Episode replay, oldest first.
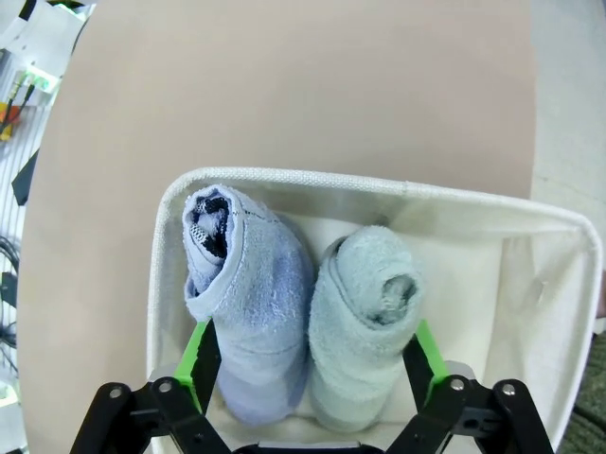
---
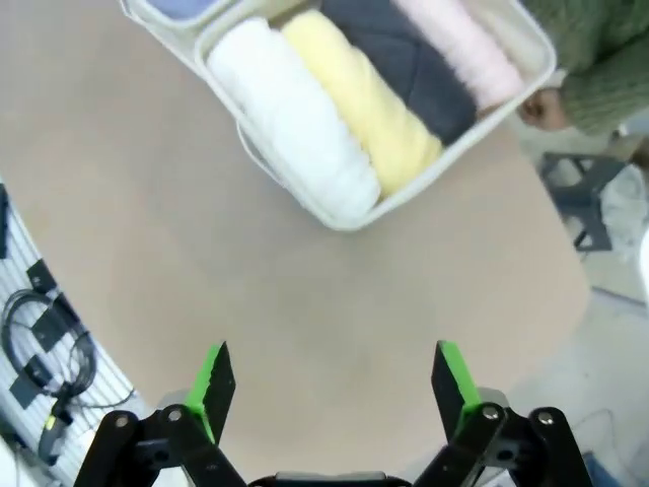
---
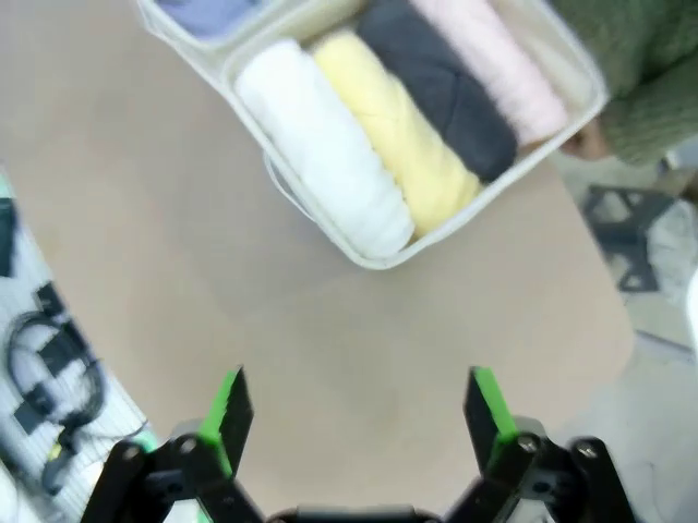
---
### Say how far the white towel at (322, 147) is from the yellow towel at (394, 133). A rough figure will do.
7 cm.

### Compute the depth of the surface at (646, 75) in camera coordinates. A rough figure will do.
35 cm.

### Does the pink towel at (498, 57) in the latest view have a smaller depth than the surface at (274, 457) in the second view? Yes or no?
Yes.

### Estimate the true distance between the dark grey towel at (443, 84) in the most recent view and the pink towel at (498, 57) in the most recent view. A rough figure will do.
7 cm.

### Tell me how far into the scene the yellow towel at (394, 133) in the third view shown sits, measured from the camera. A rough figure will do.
34 cm.

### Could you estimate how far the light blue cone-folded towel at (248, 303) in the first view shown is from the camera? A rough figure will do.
17 cm.

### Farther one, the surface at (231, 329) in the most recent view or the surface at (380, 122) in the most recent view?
The surface at (231, 329) in the most recent view.

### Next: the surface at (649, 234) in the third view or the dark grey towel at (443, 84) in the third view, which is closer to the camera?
The dark grey towel at (443, 84) in the third view.

